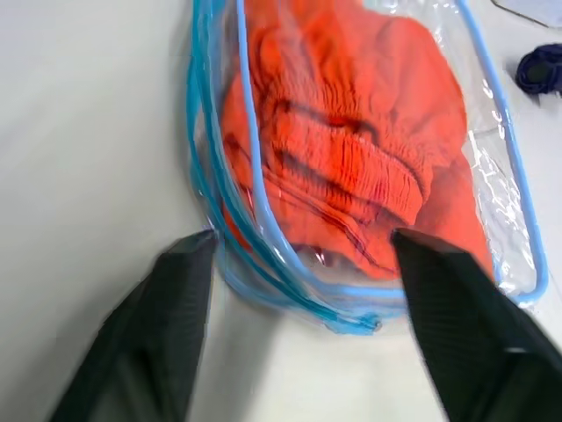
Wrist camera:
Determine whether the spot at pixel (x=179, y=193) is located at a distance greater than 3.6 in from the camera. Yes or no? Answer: Yes
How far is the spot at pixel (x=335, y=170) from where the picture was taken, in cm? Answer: Approx. 14.0 cm
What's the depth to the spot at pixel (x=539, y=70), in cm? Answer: Approx. 38.9 cm
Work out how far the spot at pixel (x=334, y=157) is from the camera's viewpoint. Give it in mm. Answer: Approx. 141 mm
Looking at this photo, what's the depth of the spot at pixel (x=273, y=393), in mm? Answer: Approx. 143 mm
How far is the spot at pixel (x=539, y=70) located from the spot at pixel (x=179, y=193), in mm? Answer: Approx. 436 mm
